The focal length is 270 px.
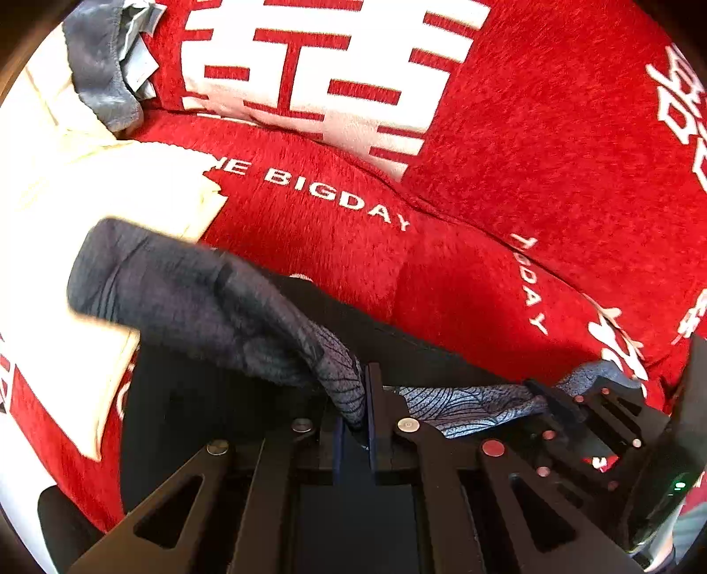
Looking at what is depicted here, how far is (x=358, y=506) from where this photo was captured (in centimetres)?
14.4

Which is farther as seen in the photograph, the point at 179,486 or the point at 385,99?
the point at 385,99

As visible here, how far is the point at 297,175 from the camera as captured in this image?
287 mm

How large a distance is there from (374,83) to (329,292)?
0.736 ft

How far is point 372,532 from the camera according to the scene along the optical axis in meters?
0.14

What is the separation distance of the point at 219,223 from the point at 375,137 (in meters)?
0.20

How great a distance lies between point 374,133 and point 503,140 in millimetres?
145

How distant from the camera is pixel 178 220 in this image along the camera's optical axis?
0.21 m

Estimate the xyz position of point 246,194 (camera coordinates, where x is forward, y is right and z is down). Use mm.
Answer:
(254, -114, -112)

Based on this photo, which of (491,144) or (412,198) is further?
(412,198)

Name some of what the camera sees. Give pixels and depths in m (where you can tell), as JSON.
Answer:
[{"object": "grey garment", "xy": [102, 79]}, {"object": "grey patterned waistband", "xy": [212, 304]}, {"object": "red plush cover", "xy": [442, 287], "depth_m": 0.297}, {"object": "cream cloth", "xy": [89, 186]}]

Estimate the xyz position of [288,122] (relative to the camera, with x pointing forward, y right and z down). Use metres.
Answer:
(0.280, -0.083, -0.221)

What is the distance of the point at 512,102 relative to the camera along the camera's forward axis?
0.19 meters

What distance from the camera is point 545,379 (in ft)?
0.89

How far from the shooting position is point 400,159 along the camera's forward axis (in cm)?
29.1

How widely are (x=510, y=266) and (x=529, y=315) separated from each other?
7.2 cm

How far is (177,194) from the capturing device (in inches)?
8.63

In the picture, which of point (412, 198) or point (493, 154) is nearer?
point (493, 154)
